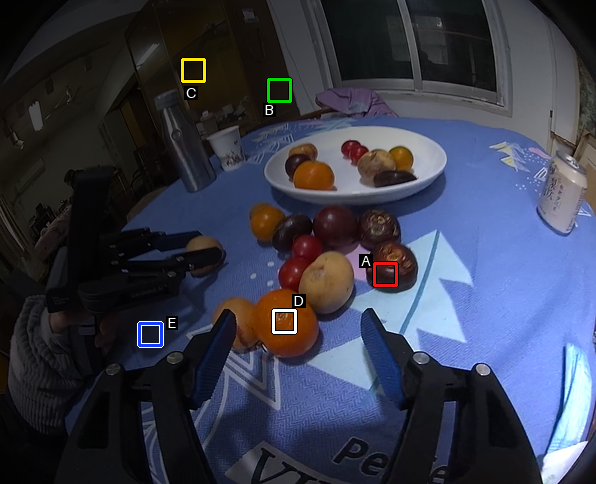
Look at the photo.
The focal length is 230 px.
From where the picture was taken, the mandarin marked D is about 12.9 cm away.
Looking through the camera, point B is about 116.4 cm away.
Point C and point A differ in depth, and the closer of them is point A.
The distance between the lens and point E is 18.7 cm.
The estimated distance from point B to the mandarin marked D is 148.5 cm.
